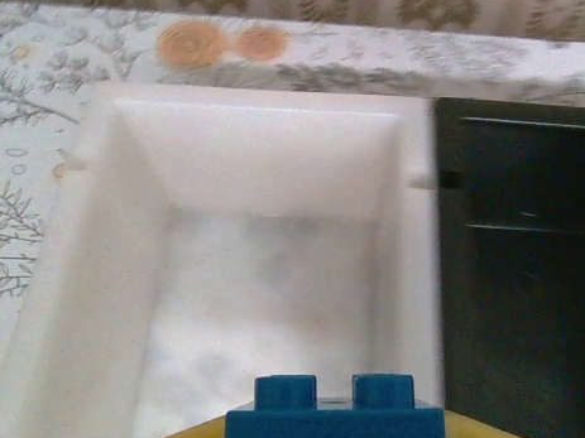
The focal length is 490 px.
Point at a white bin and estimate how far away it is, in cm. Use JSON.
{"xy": [260, 295], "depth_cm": 22.4}
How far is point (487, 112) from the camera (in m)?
0.171
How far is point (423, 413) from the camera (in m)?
0.071
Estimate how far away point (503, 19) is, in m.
0.301
